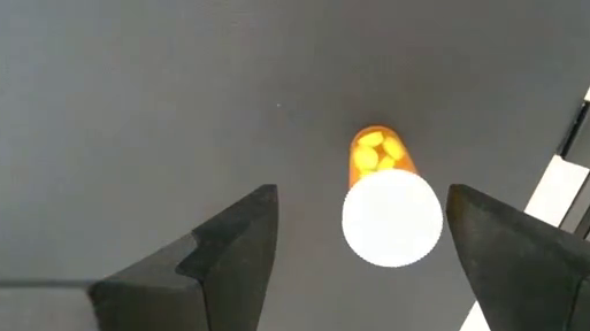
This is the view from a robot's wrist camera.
<question>Could you estimate how far the amber bottle is from the camera? (Unit: millimeters)</question>
<answer>93 mm</answer>
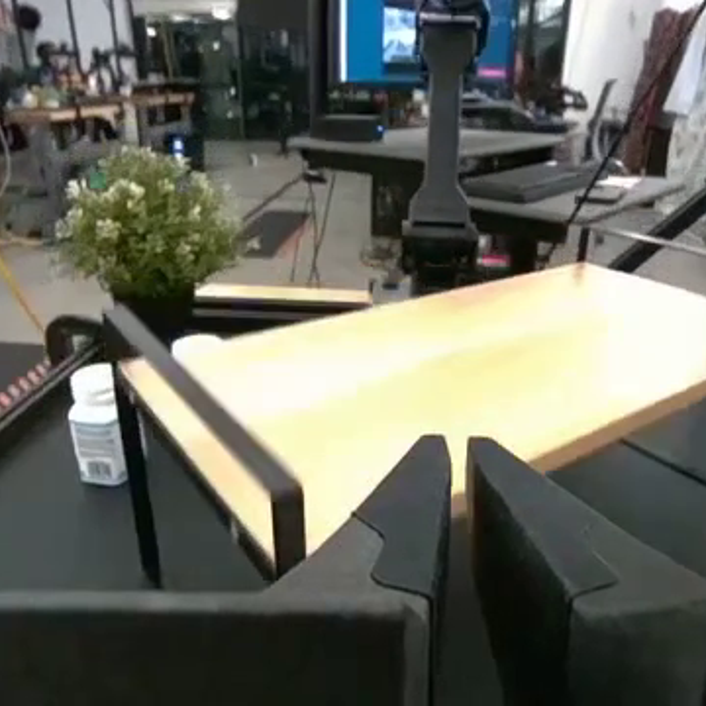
<question>Could you estimate how far the white bottle is from the camera? (Unit: millimeters)</question>
<answer>469 mm</answer>
